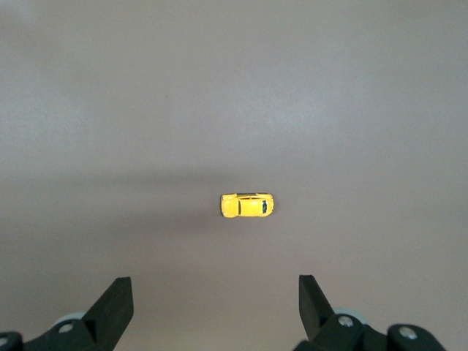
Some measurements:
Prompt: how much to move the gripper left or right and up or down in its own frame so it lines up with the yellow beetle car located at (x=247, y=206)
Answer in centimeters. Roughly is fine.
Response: right by 4; down by 5

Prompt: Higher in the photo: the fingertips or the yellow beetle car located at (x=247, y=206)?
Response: the yellow beetle car located at (x=247, y=206)

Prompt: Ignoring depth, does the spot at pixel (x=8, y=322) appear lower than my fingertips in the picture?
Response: yes

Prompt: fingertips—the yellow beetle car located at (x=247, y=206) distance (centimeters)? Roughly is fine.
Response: 40

